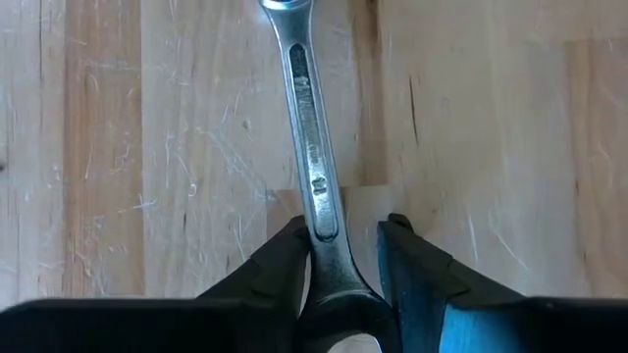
1. what is distance of the spot at pixel (254,92) to the camera
(a) 0.04 m (b) 0.02 m (c) 0.09 m
c
2. Give me the range from the camera to the spot at pixel (303,120).
(a) 0.09 m (b) 0.13 m
a
3. How much distance separates the camera from the spot at pixel (408,145)?
(a) 0.09 m (b) 0.02 m (c) 0.05 m (d) 0.18 m
a
4. Looking at this photo, what's the depth of the spot at pixel (183,102)?
(a) 0.01 m (b) 0.03 m (c) 0.05 m (d) 0.09 m
d
5. Need depth of the spot at pixel (480,37) from the camera.
(a) 0.05 m (b) 0.09 m (c) 0.28 m (d) 0.16 m
b
6. How far is the spot at pixel (216,84) from me, looking through this camera?
(a) 0.09 m (b) 0.07 m
a
7. Depth reading at the spot at pixel (287,76)?
(a) 0.06 m (b) 0.04 m (c) 0.09 m
c
